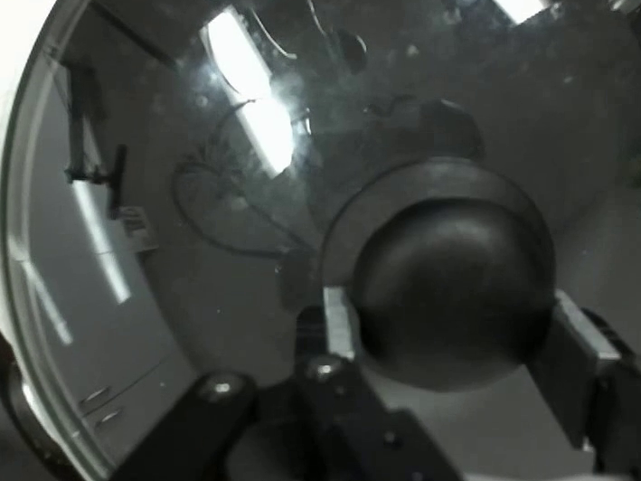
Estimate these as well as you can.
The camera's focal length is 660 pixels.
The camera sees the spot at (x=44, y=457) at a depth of 0.245 m.
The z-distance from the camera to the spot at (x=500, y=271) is 0.149 m.
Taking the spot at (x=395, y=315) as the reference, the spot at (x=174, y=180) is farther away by 0.063 m.
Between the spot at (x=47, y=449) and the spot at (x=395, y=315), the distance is 0.164 m.
